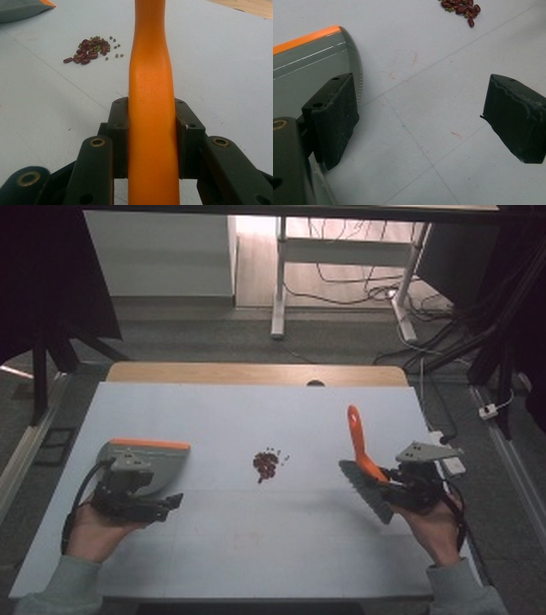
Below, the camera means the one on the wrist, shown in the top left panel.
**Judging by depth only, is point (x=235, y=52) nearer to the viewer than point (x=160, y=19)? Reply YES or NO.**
NO.

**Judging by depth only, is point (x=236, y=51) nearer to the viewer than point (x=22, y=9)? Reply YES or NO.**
YES.

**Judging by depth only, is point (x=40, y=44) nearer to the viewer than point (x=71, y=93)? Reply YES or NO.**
NO.

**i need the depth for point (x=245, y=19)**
0.320 m.

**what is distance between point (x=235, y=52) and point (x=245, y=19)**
0.091 m.

